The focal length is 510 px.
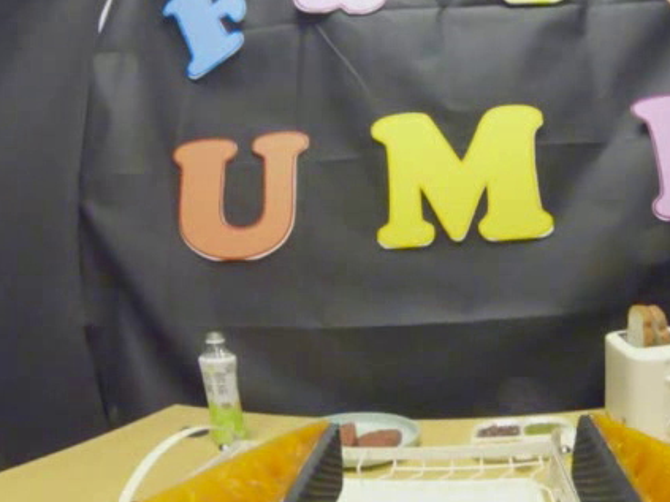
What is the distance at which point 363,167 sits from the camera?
1.040 meters

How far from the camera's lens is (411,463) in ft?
2.157

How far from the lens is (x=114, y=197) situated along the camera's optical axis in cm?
112.7

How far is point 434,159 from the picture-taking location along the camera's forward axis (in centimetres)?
100.8

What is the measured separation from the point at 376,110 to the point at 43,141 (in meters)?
0.793

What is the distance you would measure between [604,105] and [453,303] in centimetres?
57.9

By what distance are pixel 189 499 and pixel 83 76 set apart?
4.415 ft

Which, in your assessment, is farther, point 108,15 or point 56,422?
point 108,15

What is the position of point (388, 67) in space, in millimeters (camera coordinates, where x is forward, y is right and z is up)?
(1039, 102, 455)

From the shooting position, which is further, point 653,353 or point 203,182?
point 203,182

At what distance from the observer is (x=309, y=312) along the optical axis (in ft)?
3.405

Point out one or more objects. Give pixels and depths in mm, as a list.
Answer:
- small bottle (220, 390): 765 mm
- white toaster (659, 380): 550 mm

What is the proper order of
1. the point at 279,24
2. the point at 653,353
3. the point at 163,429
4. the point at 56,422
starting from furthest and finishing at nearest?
the point at 279,24 > the point at 56,422 > the point at 163,429 > the point at 653,353

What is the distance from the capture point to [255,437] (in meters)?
0.829

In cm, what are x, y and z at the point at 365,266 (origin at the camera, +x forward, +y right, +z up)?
(102.2, 5.9, -3.6)

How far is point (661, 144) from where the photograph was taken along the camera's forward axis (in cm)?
87.8

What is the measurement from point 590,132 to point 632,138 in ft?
0.310

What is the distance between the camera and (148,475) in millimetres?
630
